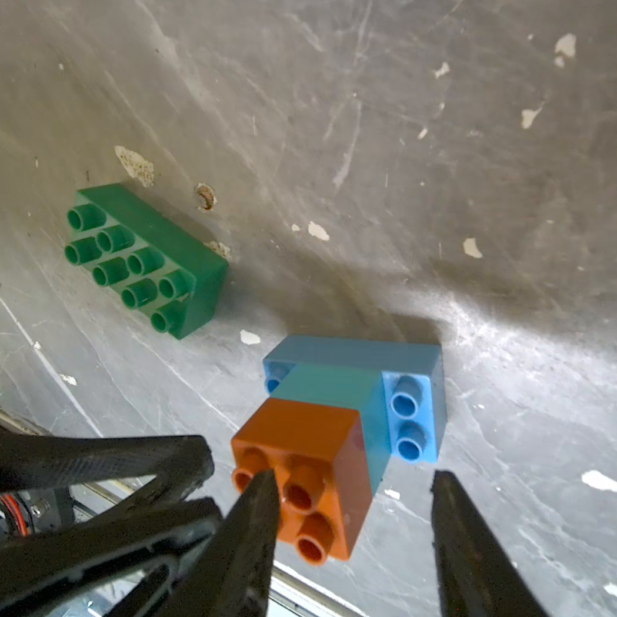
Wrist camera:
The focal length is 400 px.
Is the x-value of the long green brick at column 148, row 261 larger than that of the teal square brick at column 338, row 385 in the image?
no
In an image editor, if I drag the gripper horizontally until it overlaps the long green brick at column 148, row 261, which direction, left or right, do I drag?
left
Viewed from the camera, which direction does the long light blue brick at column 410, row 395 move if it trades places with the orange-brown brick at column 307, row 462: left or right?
left
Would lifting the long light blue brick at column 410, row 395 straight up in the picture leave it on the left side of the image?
no
